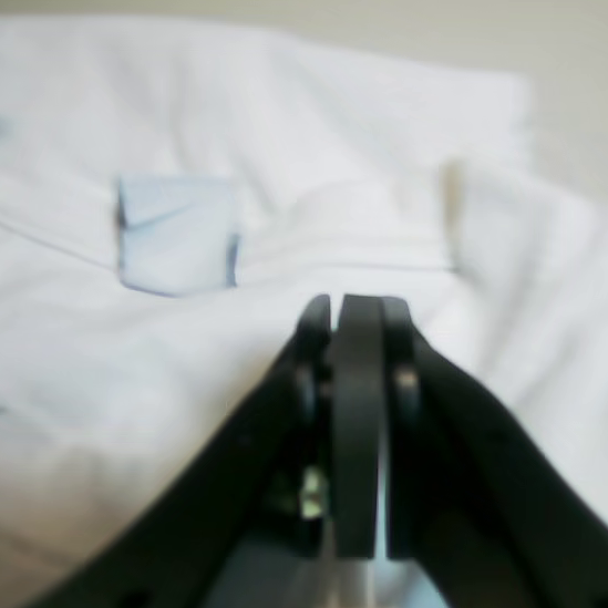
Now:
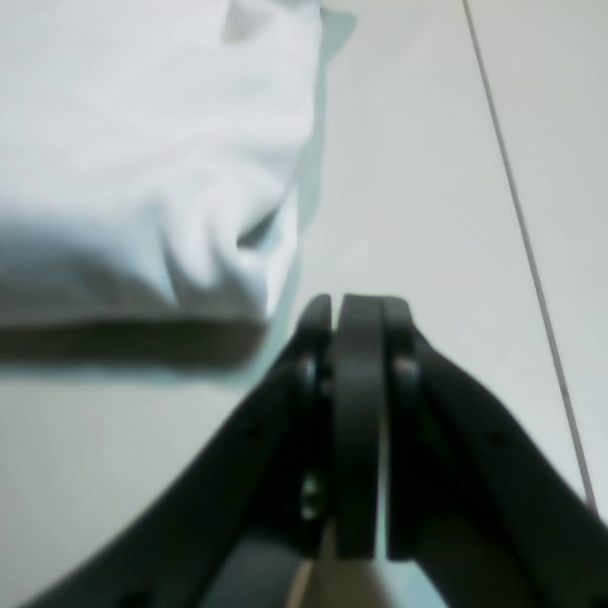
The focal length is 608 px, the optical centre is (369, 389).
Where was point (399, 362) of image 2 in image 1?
on the gripper
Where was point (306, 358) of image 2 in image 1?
on the gripper
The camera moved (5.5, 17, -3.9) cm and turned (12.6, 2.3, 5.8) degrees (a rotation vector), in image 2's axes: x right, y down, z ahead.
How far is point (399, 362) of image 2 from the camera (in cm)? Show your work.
Match in image 1: it moves with the camera, so can't triangulate
Depth by eye ≈ 9.6 cm
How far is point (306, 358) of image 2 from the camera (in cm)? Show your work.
Match in image 1: it moves with the camera, so can't triangulate
Depth by eye ≈ 9.9 cm
